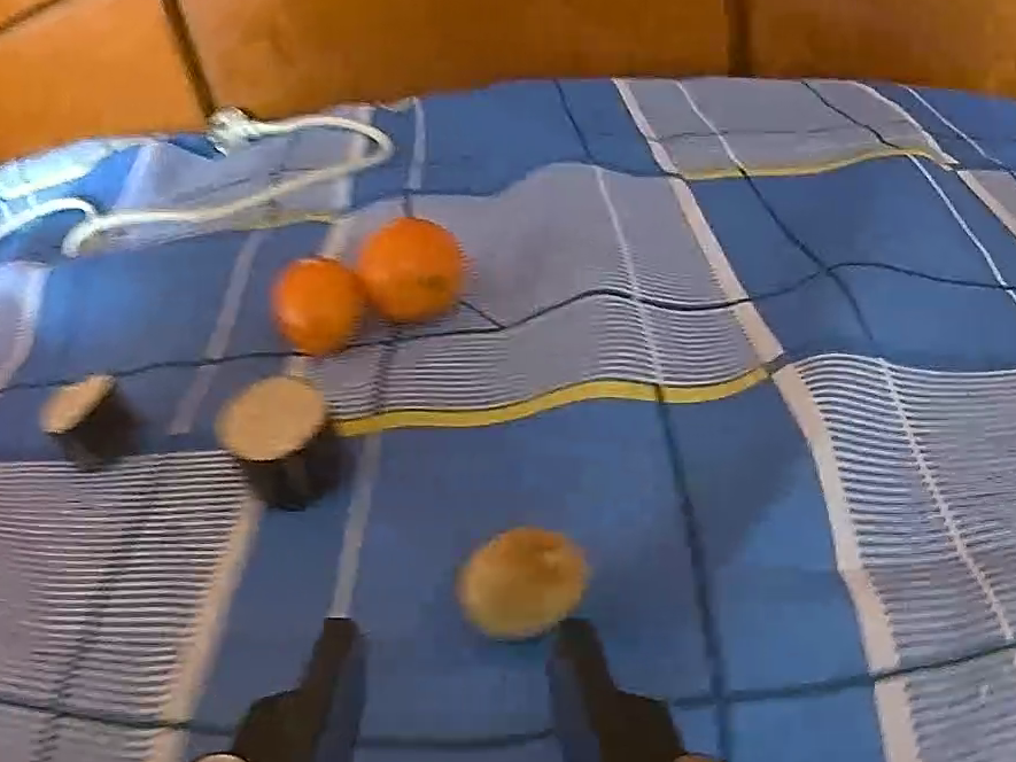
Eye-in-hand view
Report the depth value at the tan fruit at pixel (524, 584). I need it in millimetres. Answer: 157 millimetres.
Measure the width of the tan fruit at pixel (524, 584) from the image. I need it in millimetres. Answer: 31 millimetres.
